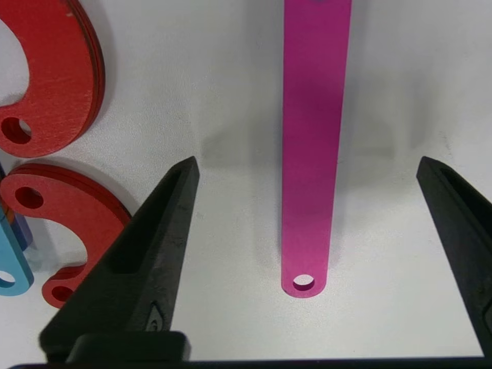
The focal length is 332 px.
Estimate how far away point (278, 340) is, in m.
0.179
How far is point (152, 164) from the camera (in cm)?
13.1
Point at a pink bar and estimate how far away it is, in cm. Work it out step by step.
Pixel: (310, 153)
Edge pixels: (282, 148), (338, 149)
Size in the image = sqrt((338 - 282)**2 + (149 - 148)**2) = 56 px
True size ~ 2.0 cm
Distance from the camera = focal length * true size / size in the image = 332 * 2.0 / 56 = 11.9 cm
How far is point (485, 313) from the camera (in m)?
0.083
